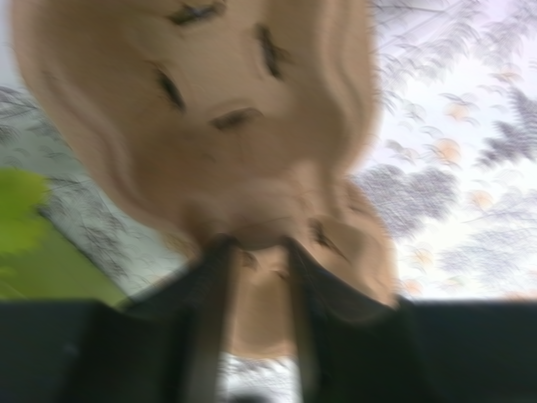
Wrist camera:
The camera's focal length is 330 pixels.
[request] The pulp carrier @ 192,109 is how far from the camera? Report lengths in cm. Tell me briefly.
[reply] I'd estimate 14.7 centimeters.
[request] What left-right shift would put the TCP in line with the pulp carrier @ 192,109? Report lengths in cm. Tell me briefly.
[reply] For the pulp carrier @ 192,109: 3.0 centimeters to the left.
